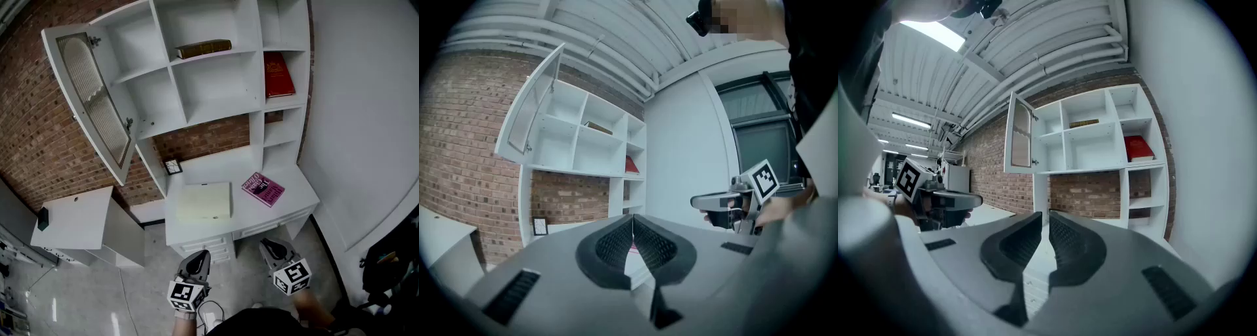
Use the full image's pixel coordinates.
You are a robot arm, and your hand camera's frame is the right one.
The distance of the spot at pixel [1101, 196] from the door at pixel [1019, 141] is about 851 mm.
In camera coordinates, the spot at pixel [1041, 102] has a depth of 1283 mm.
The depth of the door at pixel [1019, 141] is 713 mm.
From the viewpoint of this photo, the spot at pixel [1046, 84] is 1241 mm away.
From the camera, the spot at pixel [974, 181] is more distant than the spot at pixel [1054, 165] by 992 mm.
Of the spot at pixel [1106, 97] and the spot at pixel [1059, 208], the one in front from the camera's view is the spot at pixel [1106, 97].
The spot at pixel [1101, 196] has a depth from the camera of 826 mm.
